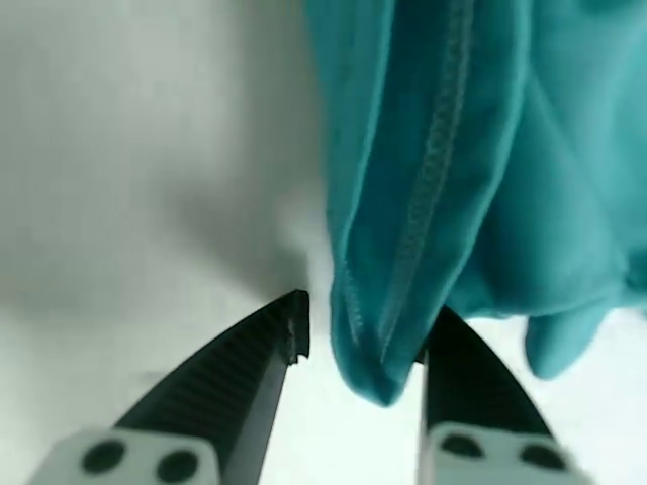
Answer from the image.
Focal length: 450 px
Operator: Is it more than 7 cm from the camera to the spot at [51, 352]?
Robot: yes
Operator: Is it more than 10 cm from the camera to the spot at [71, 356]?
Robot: yes
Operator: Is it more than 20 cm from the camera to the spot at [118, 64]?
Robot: no
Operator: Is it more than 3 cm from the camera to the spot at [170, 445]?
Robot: yes
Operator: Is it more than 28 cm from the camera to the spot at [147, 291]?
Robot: no
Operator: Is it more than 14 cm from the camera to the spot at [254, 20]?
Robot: no
